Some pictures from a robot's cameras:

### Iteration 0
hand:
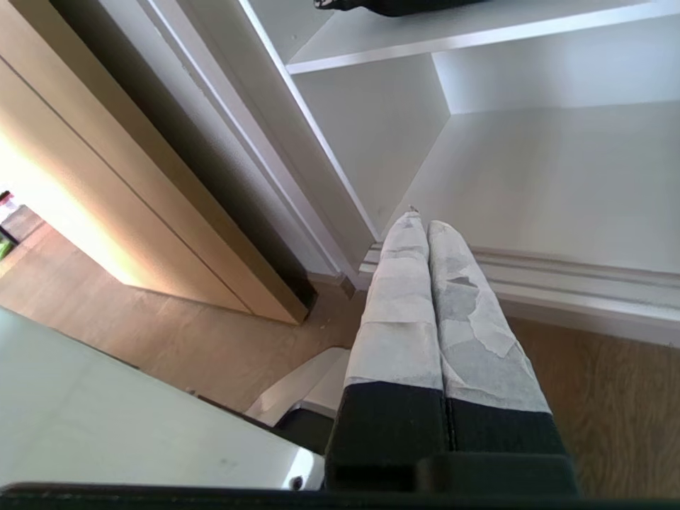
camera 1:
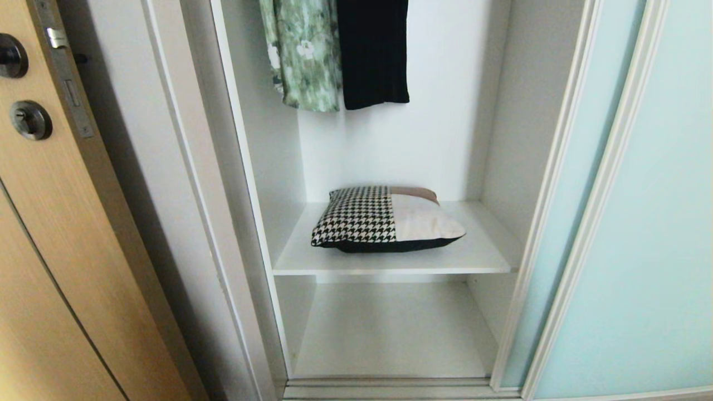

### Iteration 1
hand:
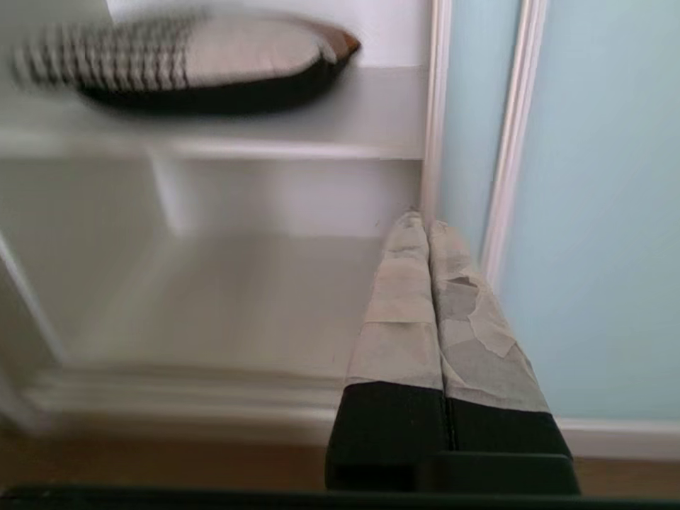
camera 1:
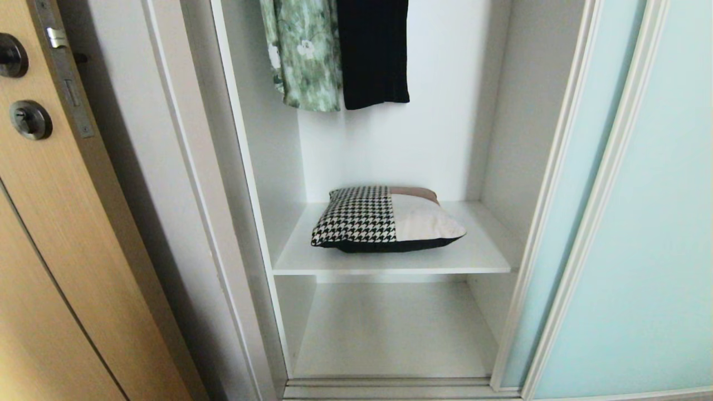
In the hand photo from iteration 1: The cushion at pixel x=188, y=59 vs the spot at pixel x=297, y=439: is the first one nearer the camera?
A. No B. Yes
B
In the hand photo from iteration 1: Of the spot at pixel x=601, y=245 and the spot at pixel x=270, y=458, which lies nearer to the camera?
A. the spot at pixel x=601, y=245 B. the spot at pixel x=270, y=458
A
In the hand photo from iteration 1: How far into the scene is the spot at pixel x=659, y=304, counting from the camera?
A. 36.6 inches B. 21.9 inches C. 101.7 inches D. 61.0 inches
B
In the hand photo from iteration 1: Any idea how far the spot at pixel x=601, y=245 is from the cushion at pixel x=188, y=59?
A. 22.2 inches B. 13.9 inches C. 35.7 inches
A
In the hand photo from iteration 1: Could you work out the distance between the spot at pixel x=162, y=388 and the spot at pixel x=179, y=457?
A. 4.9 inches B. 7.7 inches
A
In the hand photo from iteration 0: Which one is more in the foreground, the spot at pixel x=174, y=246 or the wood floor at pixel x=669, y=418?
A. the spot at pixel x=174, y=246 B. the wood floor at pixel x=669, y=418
B
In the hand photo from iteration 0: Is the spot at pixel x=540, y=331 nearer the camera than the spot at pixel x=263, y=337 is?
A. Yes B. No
A
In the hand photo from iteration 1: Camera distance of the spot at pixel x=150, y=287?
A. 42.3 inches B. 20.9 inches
A
